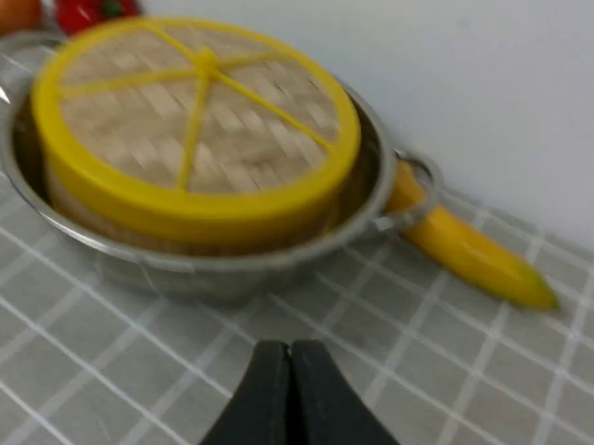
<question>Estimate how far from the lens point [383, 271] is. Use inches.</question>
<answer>approximately 18.7 inches</answer>
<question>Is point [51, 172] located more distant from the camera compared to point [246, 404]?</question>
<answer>yes</answer>
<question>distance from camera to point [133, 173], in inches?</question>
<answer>approximately 14.1 inches</answer>
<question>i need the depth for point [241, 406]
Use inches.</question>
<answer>approximately 3.5 inches</answer>
